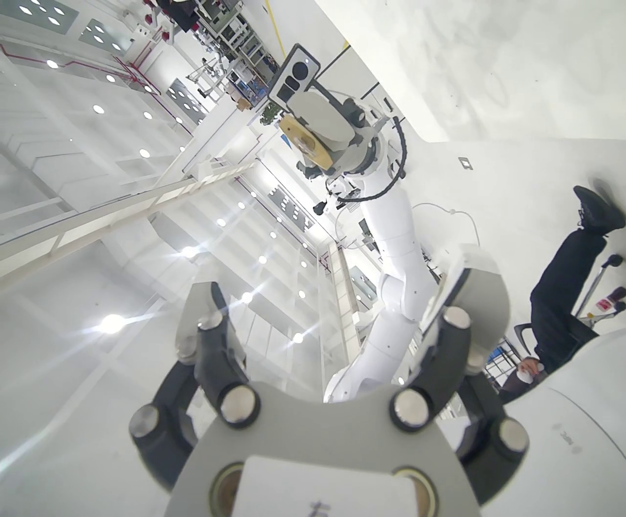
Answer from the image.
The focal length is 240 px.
Question: Looking at this photo, is the point at (251, 59) farther from the camera than the point at (68, 152)? Yes or no?
Answer: Yes.

Question: What's the difference between how far the point at (146, 148) is and how far the point at (71, 135) is from the camera in m?
Answer: 1.19 m.

Question: Estimate, in the real 3D scene, the distance from the point at (111, 178) to the point at (146, 148). Report lengths in m.
Answer: Estimated: 1.26 m.

Question: Please compute the straight-line distance between the point at (68, 152) and the point at (71, 135). Report lengths in m.
Answer: Close to 0.36 m.

